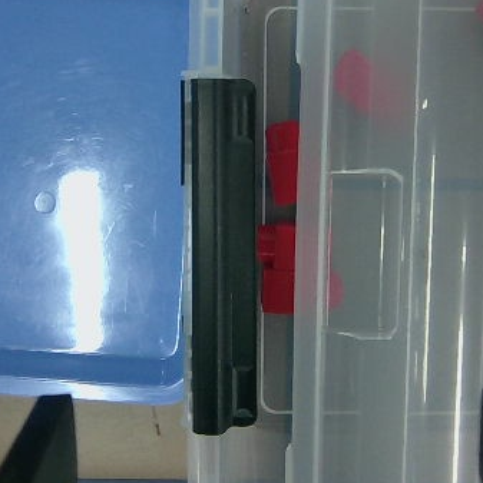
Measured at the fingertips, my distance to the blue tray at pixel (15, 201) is 15.0 inches.
